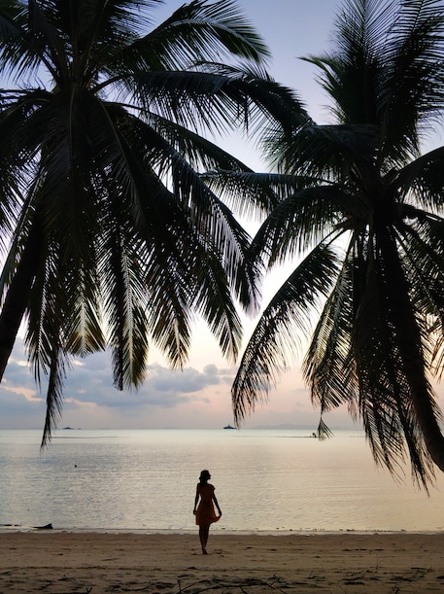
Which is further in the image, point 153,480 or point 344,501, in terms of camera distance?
point 153,480

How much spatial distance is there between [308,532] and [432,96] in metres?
14.8

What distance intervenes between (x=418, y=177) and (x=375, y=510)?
82.7ft

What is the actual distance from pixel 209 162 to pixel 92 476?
4936cm

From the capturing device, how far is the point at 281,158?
12876 millimetres

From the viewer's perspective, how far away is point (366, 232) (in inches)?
407

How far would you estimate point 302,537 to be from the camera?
16867 millimetres

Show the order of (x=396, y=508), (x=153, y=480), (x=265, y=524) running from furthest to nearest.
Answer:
(x=153, y=480) > (x=396, y=508) > (x=265, y=524)

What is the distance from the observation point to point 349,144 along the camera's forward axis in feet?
28.7

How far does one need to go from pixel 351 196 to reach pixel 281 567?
5.22 metres

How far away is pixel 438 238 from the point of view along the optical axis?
30.9 ft

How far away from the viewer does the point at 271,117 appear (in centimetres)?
831

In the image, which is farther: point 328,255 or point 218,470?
point 218,470

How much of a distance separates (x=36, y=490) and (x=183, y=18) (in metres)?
38.1

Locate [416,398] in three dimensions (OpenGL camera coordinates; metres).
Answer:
(2.68, -1.39, -9.14)

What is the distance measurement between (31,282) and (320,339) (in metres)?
7.07

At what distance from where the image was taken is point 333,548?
13.1 metres

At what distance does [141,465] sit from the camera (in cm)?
7138

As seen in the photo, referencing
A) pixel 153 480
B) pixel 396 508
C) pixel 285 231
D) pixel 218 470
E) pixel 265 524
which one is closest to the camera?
pixel 285 231

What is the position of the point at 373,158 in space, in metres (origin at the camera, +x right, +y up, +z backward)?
(2.21, 2.01, -9.69)

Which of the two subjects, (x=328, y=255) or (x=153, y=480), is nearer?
(x=328, y=255)

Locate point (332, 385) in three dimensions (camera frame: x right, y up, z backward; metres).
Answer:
(1.95, -1.56, -11.70)

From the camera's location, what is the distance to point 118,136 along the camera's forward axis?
24.7ft
